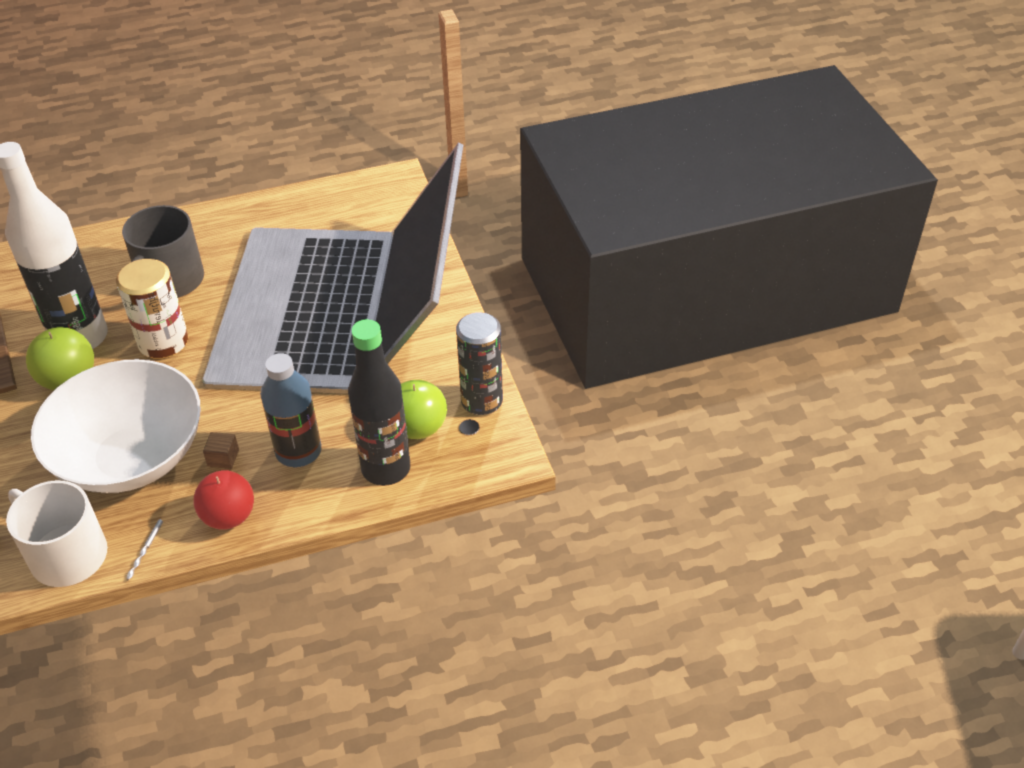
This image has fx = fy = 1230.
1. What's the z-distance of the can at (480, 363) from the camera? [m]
1.46 m.
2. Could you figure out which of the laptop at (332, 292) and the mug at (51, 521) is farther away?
The laptop.
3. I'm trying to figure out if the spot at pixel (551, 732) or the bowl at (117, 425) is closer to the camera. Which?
The bowl at (117, 425).
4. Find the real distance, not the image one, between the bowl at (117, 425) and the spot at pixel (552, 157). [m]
1.38 m.
